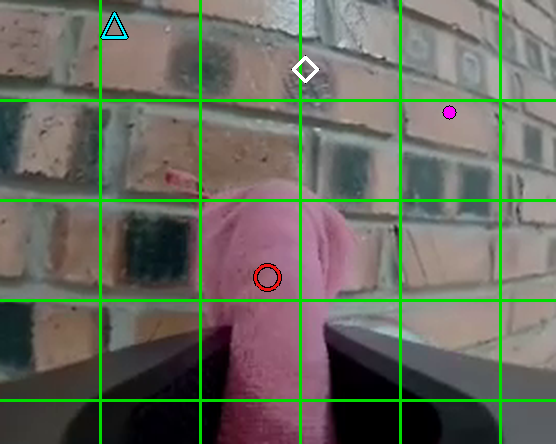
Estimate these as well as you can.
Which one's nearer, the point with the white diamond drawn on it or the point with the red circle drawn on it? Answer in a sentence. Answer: The point with the red circle drawn on it is nearer the lens.
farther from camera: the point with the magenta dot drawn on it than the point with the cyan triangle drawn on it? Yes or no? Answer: yes
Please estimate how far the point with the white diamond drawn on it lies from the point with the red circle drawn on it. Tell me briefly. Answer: Somewhere around 164 millimeters.
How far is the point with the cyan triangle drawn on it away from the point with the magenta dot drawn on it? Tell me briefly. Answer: Estimated: 275 millimeters.
